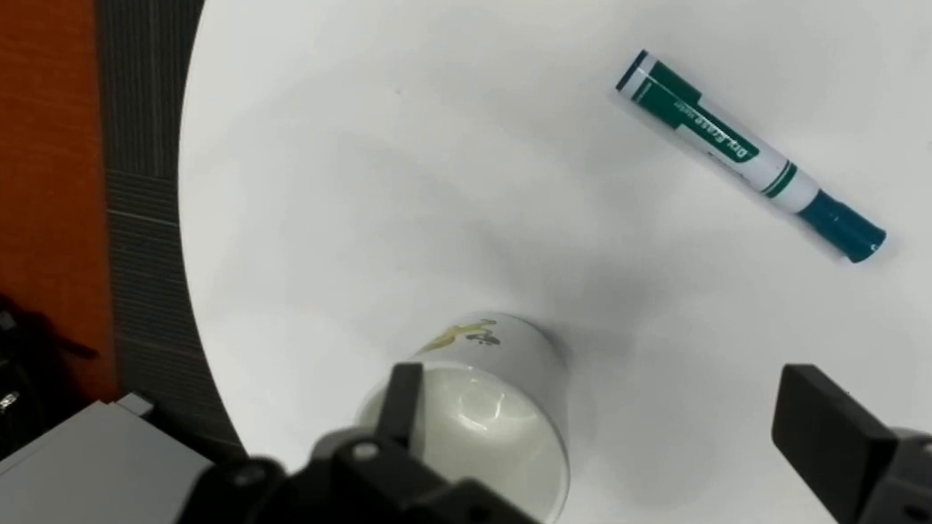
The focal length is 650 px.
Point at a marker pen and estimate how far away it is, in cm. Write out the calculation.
Location: (653, 87)
Edges: (628, 68), (873, 252)
Apparent span = √((873 - 628)² + (252 - 68)²) = 306 px
True span ≈ 13.1 cm
Depth = focal length × true span / apparent span = 650 × 13.1 / 306 = 27.8 cm
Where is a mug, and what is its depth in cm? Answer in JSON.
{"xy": [488, 437], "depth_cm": 36.3}
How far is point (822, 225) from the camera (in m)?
0.284
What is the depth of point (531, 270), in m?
0.326
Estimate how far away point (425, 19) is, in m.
0.296
